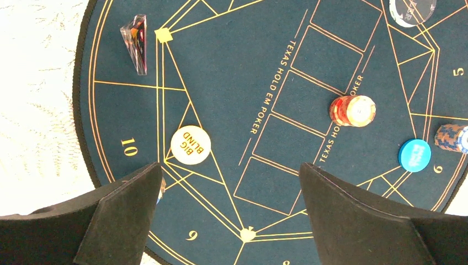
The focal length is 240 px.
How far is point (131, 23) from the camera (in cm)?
26.2
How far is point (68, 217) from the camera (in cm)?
6.5
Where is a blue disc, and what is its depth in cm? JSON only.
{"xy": [415, 150], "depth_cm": 34.9}
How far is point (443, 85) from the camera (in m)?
0.35
